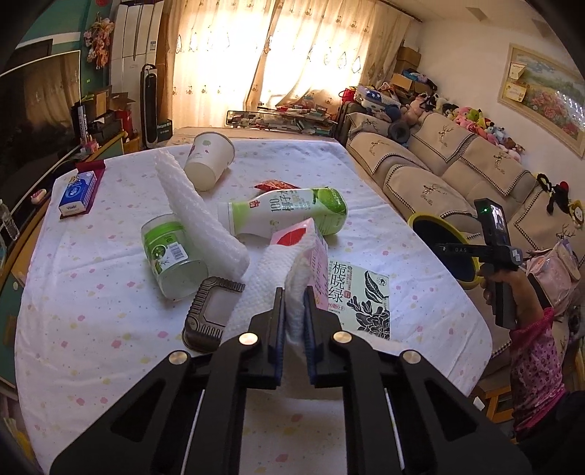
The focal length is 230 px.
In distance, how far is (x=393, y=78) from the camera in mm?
2054

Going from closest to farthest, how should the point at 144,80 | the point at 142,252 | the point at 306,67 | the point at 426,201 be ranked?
the point at 142,252
the point at 426,201
the point at 144,80
the point at 306,67

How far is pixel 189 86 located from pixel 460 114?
2952 millimetres

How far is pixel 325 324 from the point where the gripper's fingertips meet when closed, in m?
0.044

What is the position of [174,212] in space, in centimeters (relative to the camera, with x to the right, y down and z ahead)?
(-11.4, -2.7, 19.5)

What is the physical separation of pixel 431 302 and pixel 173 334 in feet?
0.986

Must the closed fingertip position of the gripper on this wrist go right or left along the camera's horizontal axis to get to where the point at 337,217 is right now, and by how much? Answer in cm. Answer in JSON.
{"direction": "right", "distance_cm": 5.4}

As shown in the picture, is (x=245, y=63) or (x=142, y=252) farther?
(x=245, y=63)

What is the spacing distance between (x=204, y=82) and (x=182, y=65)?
37.4 cm

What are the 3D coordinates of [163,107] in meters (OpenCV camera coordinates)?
(-1.481, -1.540, 1.958)

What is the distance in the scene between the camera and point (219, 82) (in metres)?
2.061

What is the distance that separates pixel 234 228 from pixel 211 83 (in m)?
2.714

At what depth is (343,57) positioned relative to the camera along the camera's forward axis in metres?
2.045

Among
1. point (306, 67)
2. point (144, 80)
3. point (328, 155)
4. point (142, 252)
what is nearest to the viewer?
point (142, 252)

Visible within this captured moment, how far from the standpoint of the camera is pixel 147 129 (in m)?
1.759

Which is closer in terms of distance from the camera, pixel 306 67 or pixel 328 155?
pixel 328 155

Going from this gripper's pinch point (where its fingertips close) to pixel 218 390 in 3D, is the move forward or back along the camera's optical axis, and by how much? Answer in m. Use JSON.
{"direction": "back", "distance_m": 0.078}

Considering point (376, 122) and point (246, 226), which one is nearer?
point (246, 226)

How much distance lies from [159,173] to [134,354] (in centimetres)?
17.2

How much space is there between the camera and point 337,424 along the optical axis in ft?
0.446

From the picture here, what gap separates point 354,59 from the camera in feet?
6.799

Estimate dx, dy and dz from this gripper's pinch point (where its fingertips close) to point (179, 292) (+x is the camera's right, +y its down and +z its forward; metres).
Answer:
(-0.103, 0.013, 0.055)

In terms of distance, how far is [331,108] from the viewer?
2516 mm

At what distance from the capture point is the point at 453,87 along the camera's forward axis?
1536 millimetres

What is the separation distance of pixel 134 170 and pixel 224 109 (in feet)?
8.291

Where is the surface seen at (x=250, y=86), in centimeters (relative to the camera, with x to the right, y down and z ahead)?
(-49.8, -183.6, 220.1)

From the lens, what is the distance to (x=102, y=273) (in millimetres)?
185
